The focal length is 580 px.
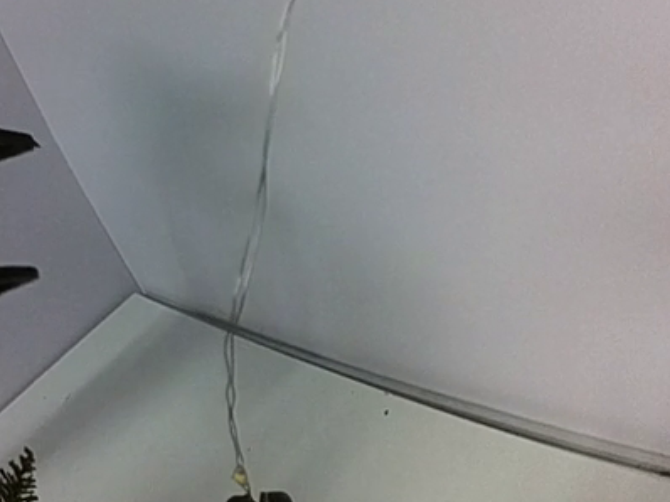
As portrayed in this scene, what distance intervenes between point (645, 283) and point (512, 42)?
179 mm

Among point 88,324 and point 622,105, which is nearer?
point 622,105

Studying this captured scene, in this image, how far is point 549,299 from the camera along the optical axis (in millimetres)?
407

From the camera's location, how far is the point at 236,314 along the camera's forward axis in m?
0.726

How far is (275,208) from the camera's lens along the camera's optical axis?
53.4cm

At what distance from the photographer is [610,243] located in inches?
13.64

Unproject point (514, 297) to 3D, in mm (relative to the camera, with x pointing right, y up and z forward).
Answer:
(137, -36, 428)

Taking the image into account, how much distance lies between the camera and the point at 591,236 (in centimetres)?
35.3

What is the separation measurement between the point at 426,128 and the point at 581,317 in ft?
0.583

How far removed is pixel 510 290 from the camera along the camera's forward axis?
1.397ft

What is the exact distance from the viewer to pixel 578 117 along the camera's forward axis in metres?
0.307

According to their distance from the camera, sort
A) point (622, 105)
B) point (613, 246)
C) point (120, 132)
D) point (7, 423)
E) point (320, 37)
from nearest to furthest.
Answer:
point (622, 105)
point (613, 246)
point (320, 37)
point (120, 132)
point (7, 423)

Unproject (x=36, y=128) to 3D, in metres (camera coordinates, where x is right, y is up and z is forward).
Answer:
(-0.408, 0.167, 0.708)

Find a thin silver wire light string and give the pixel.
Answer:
[263,174]

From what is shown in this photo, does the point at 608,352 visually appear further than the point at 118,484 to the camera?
No

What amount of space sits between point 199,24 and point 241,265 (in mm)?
288

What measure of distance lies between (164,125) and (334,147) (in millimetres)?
210

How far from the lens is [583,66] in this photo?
28.6 cm
